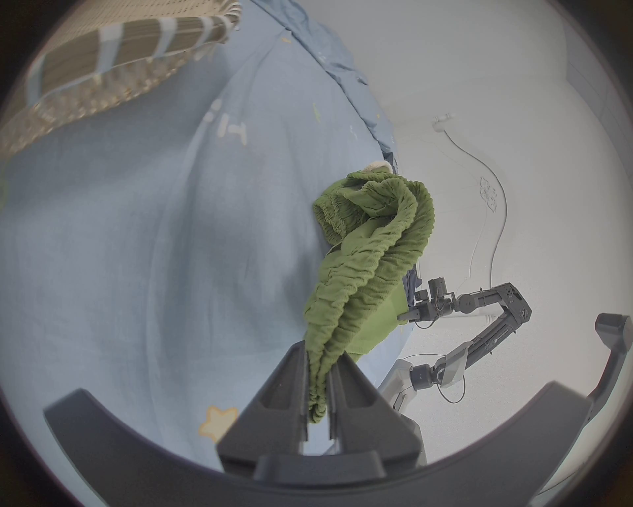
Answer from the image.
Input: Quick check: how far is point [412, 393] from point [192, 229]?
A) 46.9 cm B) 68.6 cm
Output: B) 68.6 cm
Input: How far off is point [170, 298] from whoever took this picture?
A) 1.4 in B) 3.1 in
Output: B) 3.1 in
